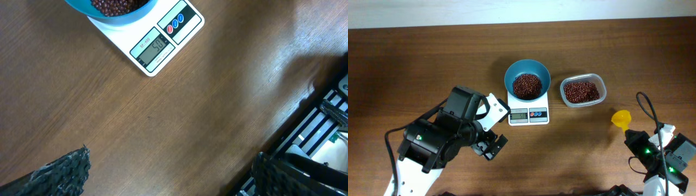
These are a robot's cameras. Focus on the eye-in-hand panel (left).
Query: Relative to the gripper, how far over to the left or right is the scale display seen at <153, 47>, in centimeters? A rough figure will do.
Result: left by 4 centimetres
Query: Identify whether the end effector should move up or down in the wrist image to point at the scale display seen at <153, 47>.
Result: up
Query: How far ahead, along the approach direction, is the scale display seen at <153, 47> from the gripper fingers, in centimeters? A rough figure will do.
Result: 26 centimetres
